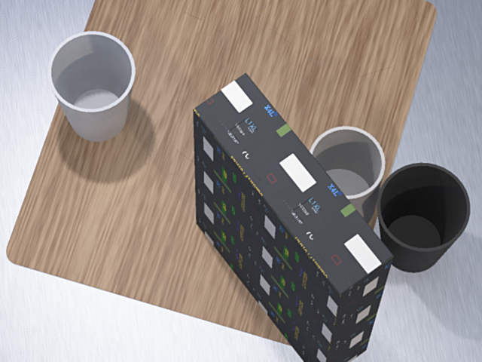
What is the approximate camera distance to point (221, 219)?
1775mm

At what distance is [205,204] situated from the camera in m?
1.798

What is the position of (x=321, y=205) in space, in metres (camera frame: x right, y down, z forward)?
(0.065, 0.020, 1.580)

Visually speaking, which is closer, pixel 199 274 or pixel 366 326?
pixel 366 326

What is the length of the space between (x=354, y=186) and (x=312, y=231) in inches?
13.10

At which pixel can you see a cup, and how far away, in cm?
[421,214], 188.7 cm

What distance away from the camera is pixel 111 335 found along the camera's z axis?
1.853m

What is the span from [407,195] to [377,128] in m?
0.100

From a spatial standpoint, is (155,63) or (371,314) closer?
(371,314)

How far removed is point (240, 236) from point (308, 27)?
29.8cm

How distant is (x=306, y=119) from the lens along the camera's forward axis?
1926 mm

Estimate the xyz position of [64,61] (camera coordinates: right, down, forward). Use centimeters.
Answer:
(-16.5, -11.2, 185.2)

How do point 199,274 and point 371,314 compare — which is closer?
point 371,314

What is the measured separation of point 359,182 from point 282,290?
0.205 meters

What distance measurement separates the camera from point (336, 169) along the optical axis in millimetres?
1905

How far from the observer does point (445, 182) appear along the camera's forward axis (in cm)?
181.1

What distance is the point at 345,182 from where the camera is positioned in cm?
190.1

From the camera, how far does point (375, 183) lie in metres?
1.787
